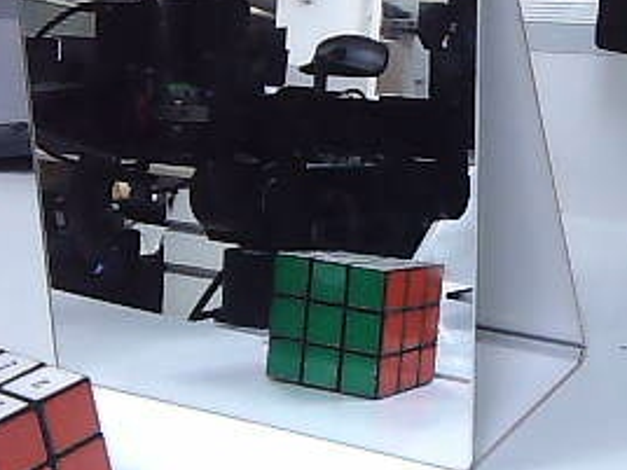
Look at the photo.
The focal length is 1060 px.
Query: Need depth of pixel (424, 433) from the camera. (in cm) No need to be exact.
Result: 38 cm.
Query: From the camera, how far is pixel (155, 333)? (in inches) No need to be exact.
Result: 17 in.
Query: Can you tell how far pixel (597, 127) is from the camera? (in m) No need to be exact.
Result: 0.66 m.
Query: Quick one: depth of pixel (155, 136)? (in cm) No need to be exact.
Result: 40 cm.
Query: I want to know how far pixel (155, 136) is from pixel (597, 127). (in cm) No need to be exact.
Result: 35 cm.
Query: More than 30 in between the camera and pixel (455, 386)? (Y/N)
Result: N.
